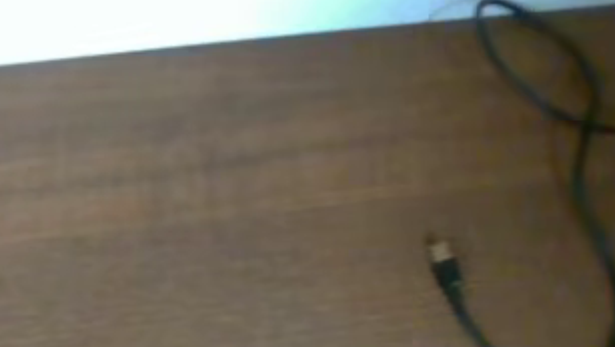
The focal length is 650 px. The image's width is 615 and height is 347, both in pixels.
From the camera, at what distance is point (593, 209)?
0.52m

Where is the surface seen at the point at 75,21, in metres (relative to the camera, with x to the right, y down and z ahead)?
(-0.170, -0.111, 0.465)

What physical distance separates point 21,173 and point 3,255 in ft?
0.21

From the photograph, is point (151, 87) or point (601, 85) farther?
point (601, 85)

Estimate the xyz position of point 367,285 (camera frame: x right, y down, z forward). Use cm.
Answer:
(4.0, 7.9, 46.4)

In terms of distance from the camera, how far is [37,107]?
0.48 m

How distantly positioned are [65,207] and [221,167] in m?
0.12

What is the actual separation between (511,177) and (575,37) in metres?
0.15

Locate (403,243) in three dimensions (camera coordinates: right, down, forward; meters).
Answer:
(0.067, 0.051, 0.481)

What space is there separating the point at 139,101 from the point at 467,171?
25.5cm

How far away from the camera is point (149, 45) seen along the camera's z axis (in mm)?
512

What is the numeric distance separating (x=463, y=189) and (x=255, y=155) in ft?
0.52

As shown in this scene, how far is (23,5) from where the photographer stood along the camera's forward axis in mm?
438

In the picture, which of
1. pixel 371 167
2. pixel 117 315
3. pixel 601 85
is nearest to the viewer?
pixel 117 315

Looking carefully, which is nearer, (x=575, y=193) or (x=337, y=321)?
(x=337, y=321)

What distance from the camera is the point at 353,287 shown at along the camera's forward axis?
46.1cm

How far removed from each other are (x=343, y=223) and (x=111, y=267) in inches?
6.69

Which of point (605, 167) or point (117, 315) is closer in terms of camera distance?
point (117, 315)

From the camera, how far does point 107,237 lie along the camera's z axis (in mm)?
449

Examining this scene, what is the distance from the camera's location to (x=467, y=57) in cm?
55.5

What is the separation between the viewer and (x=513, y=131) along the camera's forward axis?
1.747 ft

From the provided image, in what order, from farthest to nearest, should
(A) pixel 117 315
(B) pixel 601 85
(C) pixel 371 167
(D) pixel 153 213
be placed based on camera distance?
1. (B) pixel 601 85
2. (C) pixel 371 167
3. (D) pixel 153 213
4. (A) pixel 117 315

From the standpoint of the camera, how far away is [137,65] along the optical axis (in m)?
0.51
